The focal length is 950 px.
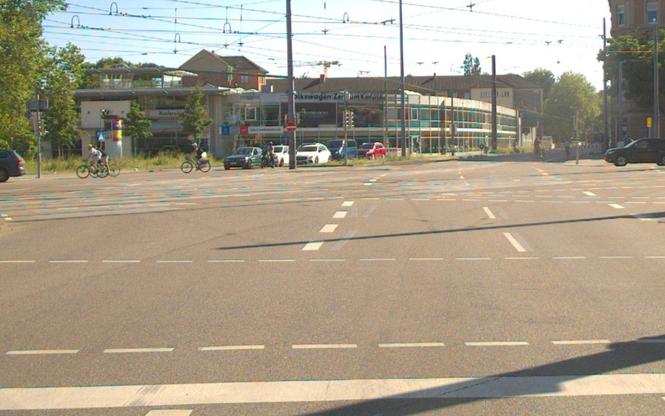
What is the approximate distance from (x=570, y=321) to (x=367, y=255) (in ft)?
18.7

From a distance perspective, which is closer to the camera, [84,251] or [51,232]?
[84,251]

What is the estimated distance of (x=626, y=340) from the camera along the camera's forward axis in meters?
7.54

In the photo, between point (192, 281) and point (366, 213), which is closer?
point (192, 281)

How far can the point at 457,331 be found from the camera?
26.2 feet

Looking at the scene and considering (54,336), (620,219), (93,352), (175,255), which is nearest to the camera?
(93,352)

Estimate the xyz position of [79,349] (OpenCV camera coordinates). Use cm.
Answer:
(-193, 103, 757)

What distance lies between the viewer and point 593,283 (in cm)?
1074

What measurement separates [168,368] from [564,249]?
8.98 meters

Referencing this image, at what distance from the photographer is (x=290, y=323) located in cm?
847

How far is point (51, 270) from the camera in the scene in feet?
40.4

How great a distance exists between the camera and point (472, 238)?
16.0 metres

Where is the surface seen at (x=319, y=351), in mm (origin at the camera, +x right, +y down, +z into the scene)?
(-93, 1057, 7460)

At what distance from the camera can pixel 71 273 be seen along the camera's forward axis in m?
12.0

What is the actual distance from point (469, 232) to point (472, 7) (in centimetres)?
1485

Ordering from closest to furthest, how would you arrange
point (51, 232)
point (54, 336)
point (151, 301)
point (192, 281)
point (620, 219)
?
1. point (54, 336)
2. point (151, 301)
3. point (192, 281)
4. point (51, 232)
5. point (620, 219)

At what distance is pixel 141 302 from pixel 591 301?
451cm

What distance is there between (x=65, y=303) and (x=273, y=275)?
284cm

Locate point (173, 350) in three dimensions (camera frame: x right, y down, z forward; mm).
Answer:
(-1207, 1032, 7468)

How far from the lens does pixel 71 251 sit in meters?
14.7

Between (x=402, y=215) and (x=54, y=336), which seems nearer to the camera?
(x=54, y=336)

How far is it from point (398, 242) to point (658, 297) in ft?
20.6

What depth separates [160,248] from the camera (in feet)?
48.9
